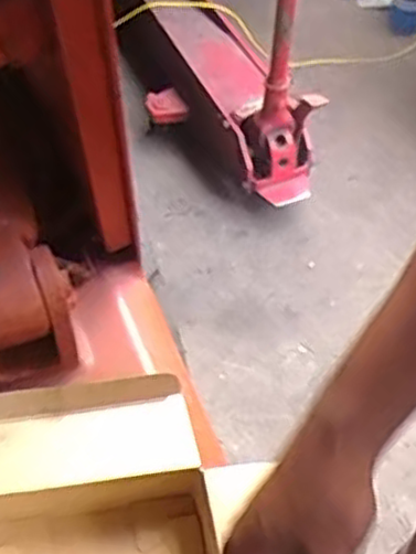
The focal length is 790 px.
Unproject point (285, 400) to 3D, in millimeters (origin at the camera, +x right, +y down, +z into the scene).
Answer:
(144, 231, 1472)

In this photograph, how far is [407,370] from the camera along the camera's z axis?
1.417ft

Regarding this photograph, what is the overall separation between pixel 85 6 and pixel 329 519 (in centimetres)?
31.1

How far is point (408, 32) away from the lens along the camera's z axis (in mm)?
2191

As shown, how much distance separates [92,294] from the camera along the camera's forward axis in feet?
2.32

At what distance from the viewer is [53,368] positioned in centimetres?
66.9

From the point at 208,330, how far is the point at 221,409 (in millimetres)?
185

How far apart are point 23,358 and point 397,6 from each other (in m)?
1.81

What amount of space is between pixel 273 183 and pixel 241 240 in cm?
13.6

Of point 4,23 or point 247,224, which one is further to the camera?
point 247,224

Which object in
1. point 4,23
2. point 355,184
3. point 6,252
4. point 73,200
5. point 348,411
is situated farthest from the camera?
point 355,184

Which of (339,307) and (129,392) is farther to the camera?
(339,307)

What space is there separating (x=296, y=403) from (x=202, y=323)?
10.17 inches

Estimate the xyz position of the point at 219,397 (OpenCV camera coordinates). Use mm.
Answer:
(21, 230, 1486)

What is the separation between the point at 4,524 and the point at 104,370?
0.527 ft

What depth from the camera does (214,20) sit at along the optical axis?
1.86 metres

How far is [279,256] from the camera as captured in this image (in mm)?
1695

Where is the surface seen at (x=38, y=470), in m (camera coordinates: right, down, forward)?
(-0.134, 0.153, 0.602)

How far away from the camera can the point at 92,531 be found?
0.60 m

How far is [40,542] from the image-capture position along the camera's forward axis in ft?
1.93

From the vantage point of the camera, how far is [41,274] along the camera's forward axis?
0.62 m

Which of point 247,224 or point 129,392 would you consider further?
point 247,224

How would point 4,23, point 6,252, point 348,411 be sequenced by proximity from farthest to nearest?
point 6,252, point 4,23, point 348,411
